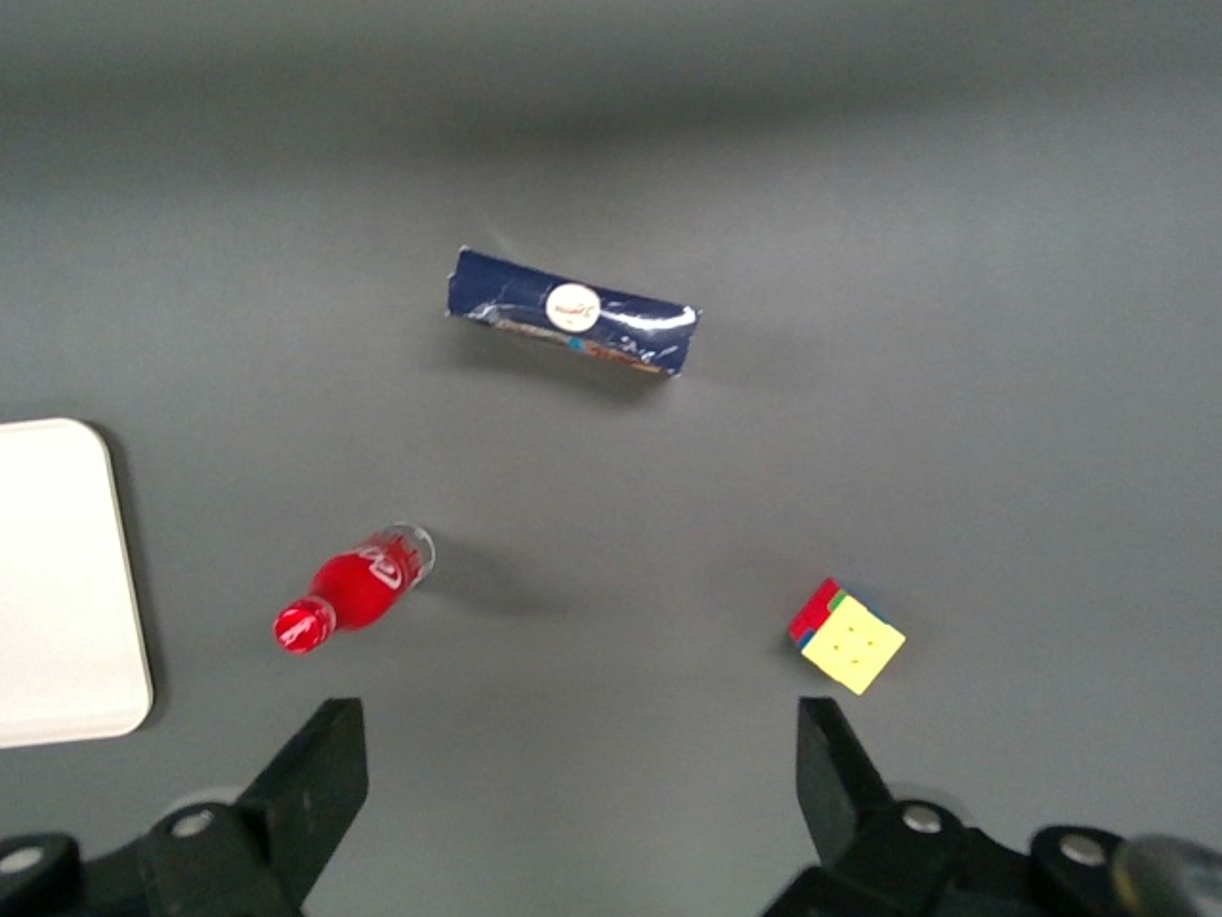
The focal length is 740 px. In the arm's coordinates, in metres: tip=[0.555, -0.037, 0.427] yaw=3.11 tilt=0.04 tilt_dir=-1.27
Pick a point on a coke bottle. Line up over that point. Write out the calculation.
Coke bottle: pixel (356, 587)
Spot straight below the gripper: (618, 475)
Gap right in the picture ≈ -0.168 m
Gap up in the picture ≈ -0.055 m
Picture right, in the arm's axes = (cos(yaw), sin(yaw)) = (cos(3.11), sin(3.11)) = (-1.000, 0.032)
Picture up, in the arm's axes = (-sin(yaw), cos(yaw)) = (-0.032, -1.000)
Move = gap right × picture right + gap up × picture up = -0.168 × (-1.000, 0.032) + (-0.055) × (-0.032, -1.000) = (0.170, 0.050) m
Goal = tip + move = (0.555, -0.037) + (0.170, 0.050) = (0.725, 0.013) m
Length of the move = √(0.170² + 0.050²) = 0.177 m
Lined up before moving (within 0.02 m)? 0.177 ≥ 0.02, so no
